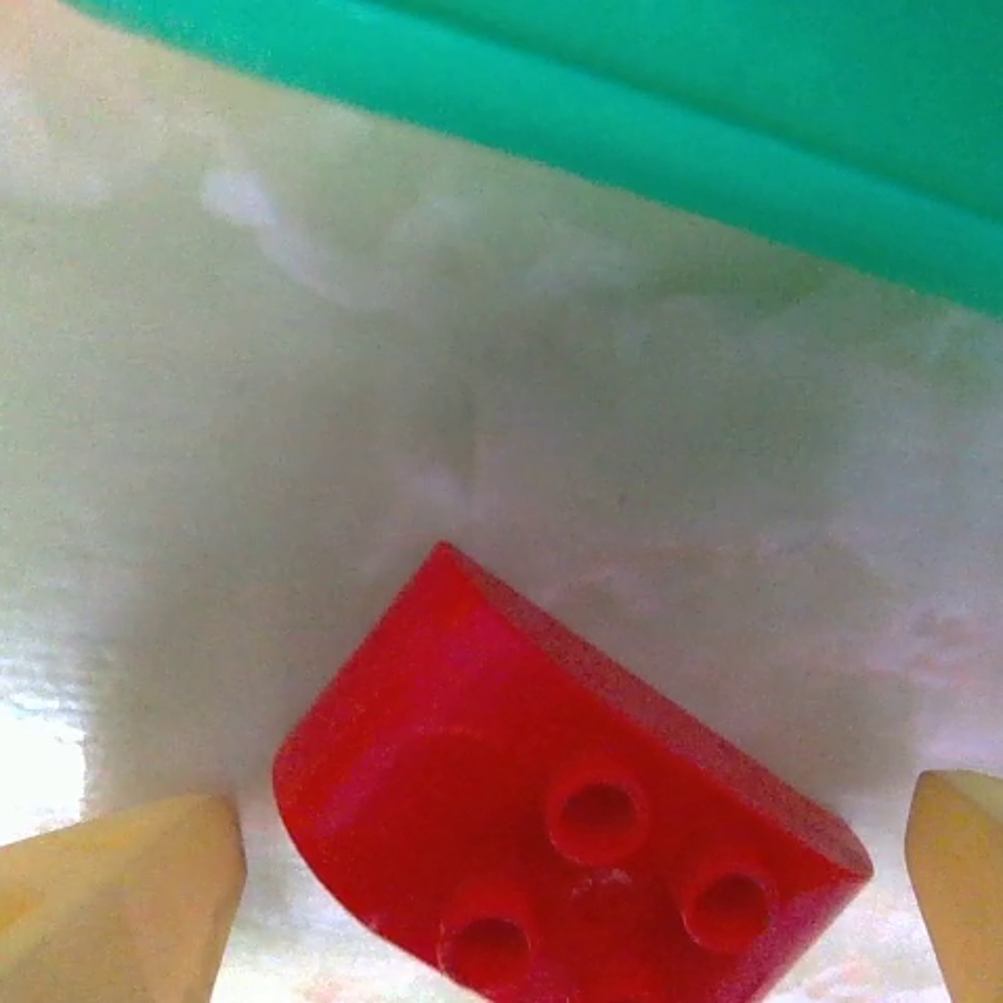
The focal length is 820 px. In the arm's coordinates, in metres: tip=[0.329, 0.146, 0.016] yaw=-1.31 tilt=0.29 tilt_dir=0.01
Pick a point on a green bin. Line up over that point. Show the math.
Green bin: at (823, 122)
Spot straight below the gripper: (571, 820)
Error right in the picture ~ 0.015 m
Error up in the picture ~ 0.065 m
Picture right, in the arm's axes = (cos(yaw), sin(yaw)) = (cos(-1.31), sin(-1.31)) = (0.258, -0.966)
Picture up, in the arm's axes = (-sin(yaw), cos(yaw)) = (0.966, 0.258)
Move = error right * picture right + error up * picture up = 0.015 * (0.258, -0.966) + 0.065 * (0.966, 0.258) = (0.067, 0.002) m
Goal = tip + move = (0.329, 0.146) + (0.067, 0.002) = (0.396, 0.148) m
Length of the move = sqrt(0.067**2 + 0.002**2) = 0.067 m
Lined up before the move (within 0.02 m)? 0.067 >= 0.02, so no
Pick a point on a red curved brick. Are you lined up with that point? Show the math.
Red curved brick: at (559, 827)
Spot straight below the gripper: (571, 820)
Error right in the picture ~ -0.003 m
Error up in the picture ~ 0.009 m
Picture right, in the arm's axes = (cos(yaw), sin(yaw)) = (cos(-1.31), sin(-1.31)) = (0.258, -0.966)
Picture up, in the arm's axes = (-sin(yaw), cos(yaw)) = (0.966, 0.258)
Move = error right * picture right + error up * picture up = -0.003 * (0.258, -0.966) + 0.009 * (0.966, 0.258) = (0.008, 0.005) m
Goal = tip + move = (0.329, 0.146) + (0.008, 0.005) = (0.337, 0.151) m
Length of the move = sqrt(0.008**2 + 0.005**2) = 0.009 m
Lined up (within 0.02 m)? 0.009 < 0.02, so yes
